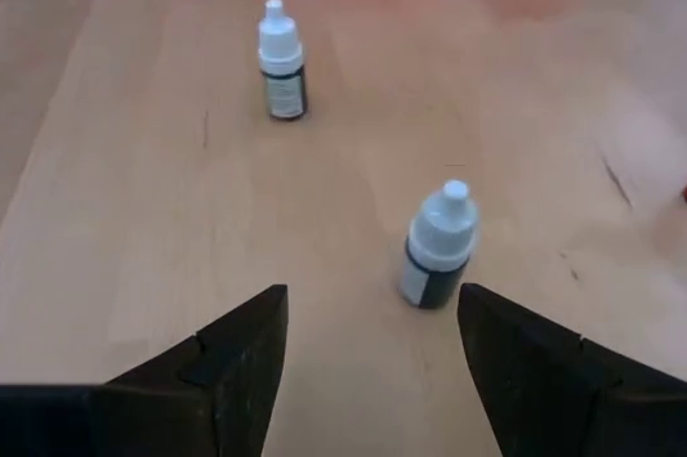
### Determine the physical width of the white-capped bottle located at 441,242. Report lengths in cm. Just the number.
1.8

